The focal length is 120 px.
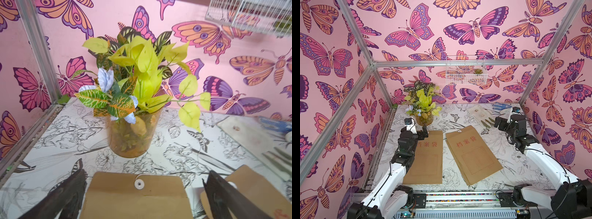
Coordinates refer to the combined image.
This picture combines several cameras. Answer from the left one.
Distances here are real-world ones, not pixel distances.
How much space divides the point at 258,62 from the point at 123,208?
0.651 m

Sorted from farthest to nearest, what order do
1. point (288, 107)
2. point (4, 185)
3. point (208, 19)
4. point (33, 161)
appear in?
1. point (288, 107)
2. point (208, 19)
3. point (33, 161)
4. point (4, 185)

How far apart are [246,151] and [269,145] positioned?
0.114 meters

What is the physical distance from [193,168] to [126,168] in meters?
0.191

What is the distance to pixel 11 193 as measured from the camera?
0.262m

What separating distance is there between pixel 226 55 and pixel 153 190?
1.632 feet

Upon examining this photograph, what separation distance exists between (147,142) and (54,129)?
296 mm

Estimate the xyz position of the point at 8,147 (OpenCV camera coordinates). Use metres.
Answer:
(-0.398, 0.104, 0.359)

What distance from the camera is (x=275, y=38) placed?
432 mm

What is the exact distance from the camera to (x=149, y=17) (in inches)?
15.12

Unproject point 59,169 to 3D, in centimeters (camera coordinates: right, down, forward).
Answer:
(-21.6, 13.9, 30.8)

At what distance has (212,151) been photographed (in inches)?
16.30

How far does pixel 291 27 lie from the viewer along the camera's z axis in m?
0.353

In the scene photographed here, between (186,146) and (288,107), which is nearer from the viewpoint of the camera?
(186,146)

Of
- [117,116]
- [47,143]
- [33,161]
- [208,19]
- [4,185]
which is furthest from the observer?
[208,19]

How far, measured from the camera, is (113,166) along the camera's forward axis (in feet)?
1.088

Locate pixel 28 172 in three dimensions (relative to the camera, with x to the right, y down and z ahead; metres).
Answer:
(-0.277, 0.140, 0.294)

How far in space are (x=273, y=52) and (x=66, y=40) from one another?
74.8 centimetres

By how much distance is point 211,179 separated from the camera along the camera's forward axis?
86 millimetres

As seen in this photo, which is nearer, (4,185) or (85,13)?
(4,185)

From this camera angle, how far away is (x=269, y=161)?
16.08 inches

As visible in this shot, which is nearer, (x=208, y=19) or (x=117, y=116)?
(x=117, y=116)

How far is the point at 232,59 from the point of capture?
0.469m
